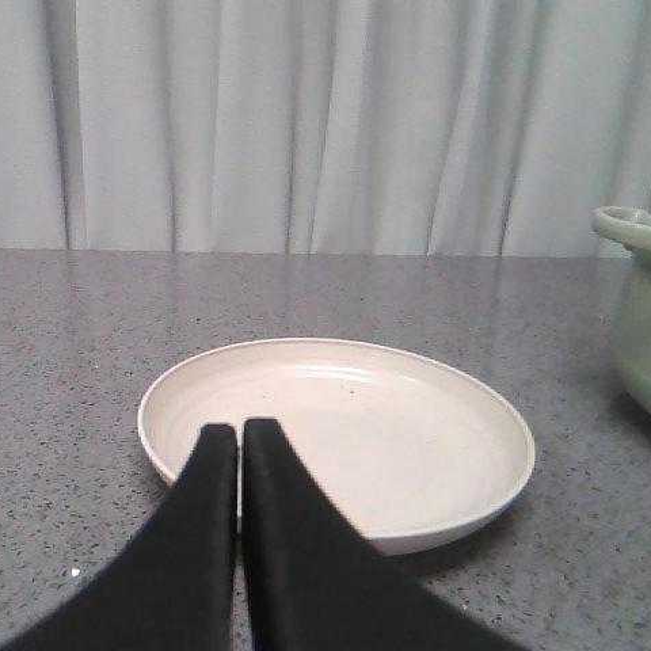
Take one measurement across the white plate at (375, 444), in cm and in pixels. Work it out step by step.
True size ≈ 19.4 cm
Edge pixels: (160, 375), (518, 491)
Size in the image = √((518 - 160)² + (491 - 375)²) = 376 px
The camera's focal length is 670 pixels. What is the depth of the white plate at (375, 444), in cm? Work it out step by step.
Distance from the camera = focal length × true size / size in the image = 670 × 19.4 / 376 = 34.6 cm
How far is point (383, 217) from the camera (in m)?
0.760
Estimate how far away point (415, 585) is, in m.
0.069
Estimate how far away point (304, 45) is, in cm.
70.5
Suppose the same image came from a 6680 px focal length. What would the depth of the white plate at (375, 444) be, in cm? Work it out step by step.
Distance from the camera = focal length × true size / size in the image = 6680 × 19.4 / 376 = 344.7 cm
